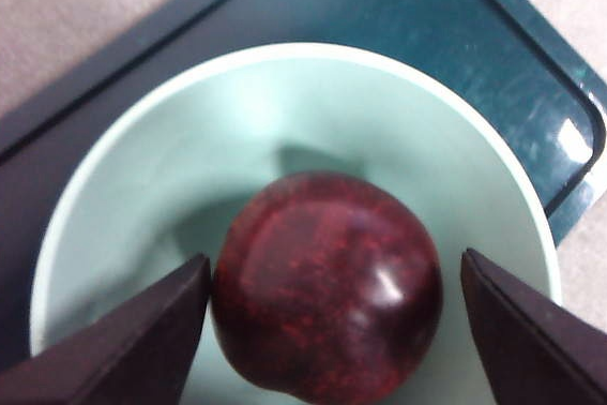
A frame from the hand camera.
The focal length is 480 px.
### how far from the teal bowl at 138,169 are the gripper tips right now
5.7 cm

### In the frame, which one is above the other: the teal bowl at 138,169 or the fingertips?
the teal bowl at 138,169

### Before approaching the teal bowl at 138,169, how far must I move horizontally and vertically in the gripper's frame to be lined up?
left: 5.2 cm / up: 2.2 cm

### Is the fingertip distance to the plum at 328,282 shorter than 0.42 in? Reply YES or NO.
NO

